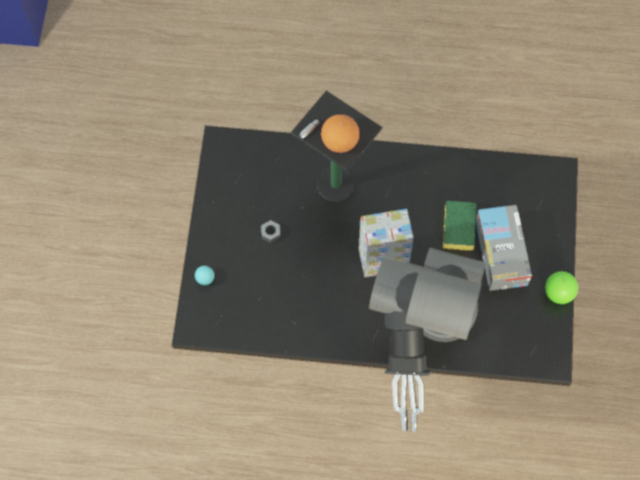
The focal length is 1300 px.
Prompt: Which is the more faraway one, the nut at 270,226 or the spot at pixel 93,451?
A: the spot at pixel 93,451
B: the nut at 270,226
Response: A: the spot at pixel 93,451

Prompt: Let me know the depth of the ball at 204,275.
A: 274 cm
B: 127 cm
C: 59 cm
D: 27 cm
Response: A: 274 cm

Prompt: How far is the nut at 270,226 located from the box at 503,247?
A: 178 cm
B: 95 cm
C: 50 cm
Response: C: 50 cm

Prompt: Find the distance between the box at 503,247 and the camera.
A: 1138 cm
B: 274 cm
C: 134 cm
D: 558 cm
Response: B: 274 cm

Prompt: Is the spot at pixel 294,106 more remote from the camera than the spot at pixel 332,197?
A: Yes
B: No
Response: A: Yes

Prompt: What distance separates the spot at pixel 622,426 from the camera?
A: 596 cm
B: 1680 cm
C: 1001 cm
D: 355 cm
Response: D: 355 cm

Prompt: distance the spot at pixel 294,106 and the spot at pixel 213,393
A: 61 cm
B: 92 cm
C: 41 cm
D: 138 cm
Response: B: 92 cm

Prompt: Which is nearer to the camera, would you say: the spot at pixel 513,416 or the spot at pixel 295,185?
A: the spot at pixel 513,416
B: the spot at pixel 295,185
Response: B: the spot at pixel 295,185

